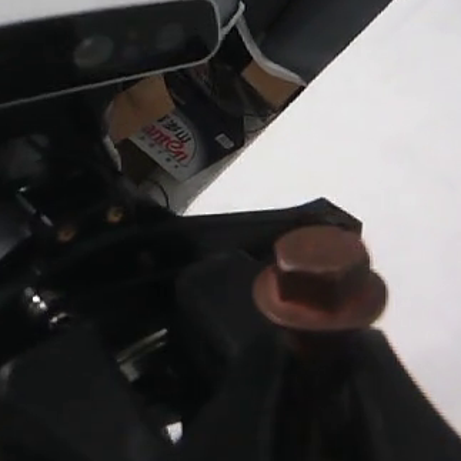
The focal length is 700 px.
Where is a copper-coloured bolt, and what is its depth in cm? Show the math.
Location: (321, 287)
Edges: (320, 226), (320, 330)
Size in pixels = 330 - 226 = 104 px
Real size ≈ 1.6 cm
Distance = focal length × real size / size in pixels = 700 × 1.6 / 104 = 10.8 cm
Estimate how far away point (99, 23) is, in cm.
15.1
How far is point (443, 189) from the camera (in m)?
0.546
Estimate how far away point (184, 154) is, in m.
2.080
